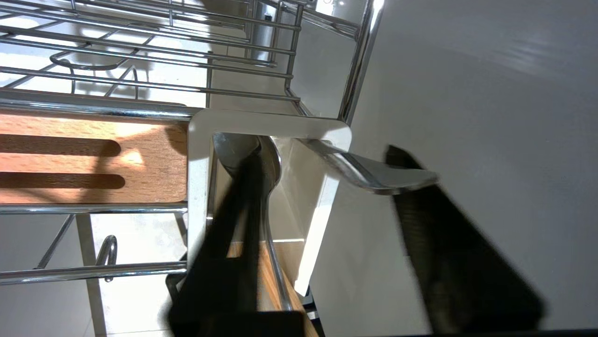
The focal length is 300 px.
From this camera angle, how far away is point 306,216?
0.193 meters

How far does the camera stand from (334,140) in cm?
15.6

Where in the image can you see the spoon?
(229, 147)

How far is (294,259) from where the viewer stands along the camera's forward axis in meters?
0.204

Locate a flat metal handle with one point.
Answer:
(379,175)

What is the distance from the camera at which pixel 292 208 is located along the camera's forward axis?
0.695 ft

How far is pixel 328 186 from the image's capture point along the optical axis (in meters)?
0.179

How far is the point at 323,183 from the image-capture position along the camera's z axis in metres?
0.178

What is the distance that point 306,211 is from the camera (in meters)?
0.194
